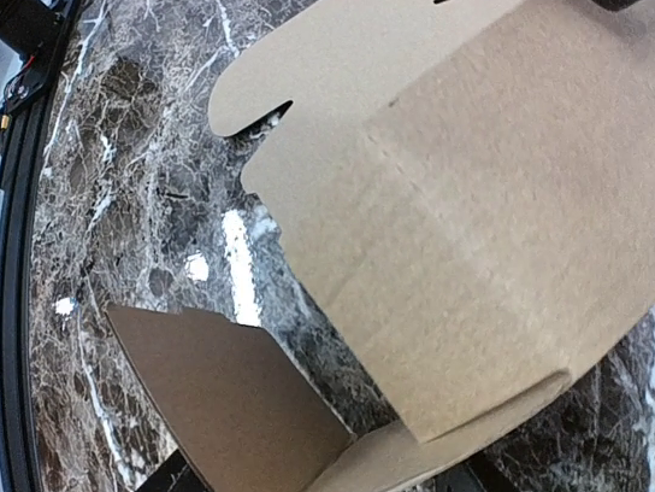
The estimated depth of the spot at pixel (43, 286) from the camera is 23.9 cm.
The estimated depth of the spot at pixel (83, 140) from the camera is 27.0 cm.
The estimated depth of the spot at pixel (224, 249) from the camera is 20.0 cm.
The estimated depth of the spot at pixel (341, 94) from the camera is 20.6 cm.
